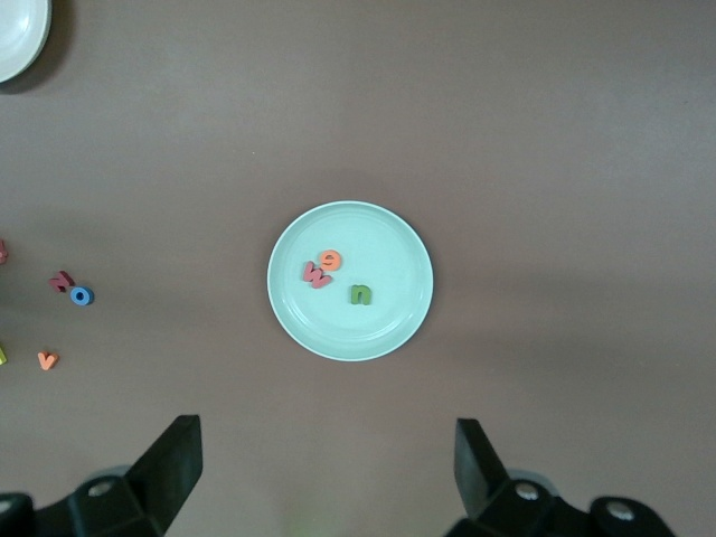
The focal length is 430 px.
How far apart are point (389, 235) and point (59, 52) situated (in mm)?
442

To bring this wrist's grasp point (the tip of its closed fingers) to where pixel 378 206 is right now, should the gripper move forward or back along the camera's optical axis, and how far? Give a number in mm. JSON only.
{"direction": "forward", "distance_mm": 356}

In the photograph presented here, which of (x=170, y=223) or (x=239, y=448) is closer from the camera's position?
(x=170, y=223)

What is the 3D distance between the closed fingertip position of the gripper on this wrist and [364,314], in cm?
38.5

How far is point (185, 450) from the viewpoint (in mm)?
136

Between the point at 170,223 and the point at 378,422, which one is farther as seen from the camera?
the point at 378,422

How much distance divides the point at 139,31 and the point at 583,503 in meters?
0.83

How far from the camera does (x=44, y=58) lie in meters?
0.50

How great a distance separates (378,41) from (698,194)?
0.41 meters

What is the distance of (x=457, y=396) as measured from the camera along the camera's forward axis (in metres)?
0.57

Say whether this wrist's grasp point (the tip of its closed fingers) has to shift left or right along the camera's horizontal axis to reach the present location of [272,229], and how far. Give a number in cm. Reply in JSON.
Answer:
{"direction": "left", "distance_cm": 9.8}

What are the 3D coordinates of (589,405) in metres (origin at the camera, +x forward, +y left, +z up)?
(0.563, -0.299, -0.177)

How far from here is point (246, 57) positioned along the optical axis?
489 millimetres

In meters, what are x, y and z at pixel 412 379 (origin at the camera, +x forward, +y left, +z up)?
(0.570, -0.068, -0.144)

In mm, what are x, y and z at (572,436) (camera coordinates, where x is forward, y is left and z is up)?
(575, -283, -223)

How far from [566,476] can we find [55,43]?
84.6 cm

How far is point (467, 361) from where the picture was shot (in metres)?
0.56

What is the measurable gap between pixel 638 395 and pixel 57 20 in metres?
0.84

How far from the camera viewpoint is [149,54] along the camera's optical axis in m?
0.49

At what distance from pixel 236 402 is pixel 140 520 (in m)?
0.53

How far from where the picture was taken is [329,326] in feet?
1.82

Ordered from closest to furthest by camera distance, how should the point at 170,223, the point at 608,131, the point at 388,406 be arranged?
the point at 608,131
the point at 170,223
the point at 388,406

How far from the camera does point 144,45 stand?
19.42 inches

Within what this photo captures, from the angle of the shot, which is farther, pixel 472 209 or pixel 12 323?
pixel 12 323

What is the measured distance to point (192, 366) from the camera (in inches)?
23.10

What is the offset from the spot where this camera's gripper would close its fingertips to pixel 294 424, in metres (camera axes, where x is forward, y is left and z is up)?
(0.434, 0.081, -0.154)

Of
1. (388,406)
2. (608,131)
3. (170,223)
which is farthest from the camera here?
(388,406)
